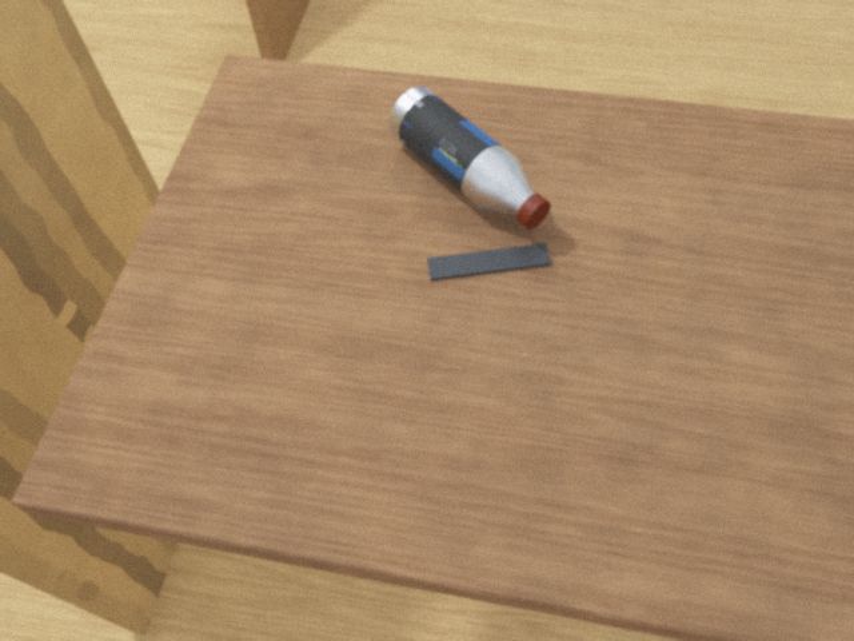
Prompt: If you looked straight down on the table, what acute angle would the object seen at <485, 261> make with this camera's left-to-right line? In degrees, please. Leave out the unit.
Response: 7

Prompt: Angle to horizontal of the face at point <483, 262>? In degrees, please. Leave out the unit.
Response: 0

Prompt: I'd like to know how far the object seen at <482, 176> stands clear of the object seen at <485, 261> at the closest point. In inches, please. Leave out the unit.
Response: 0.6

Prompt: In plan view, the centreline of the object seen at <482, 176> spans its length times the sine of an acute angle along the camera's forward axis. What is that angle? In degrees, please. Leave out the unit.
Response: 49

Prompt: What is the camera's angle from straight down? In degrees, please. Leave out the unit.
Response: 31

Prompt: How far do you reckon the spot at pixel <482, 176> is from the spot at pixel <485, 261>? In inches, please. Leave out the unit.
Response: 2.9

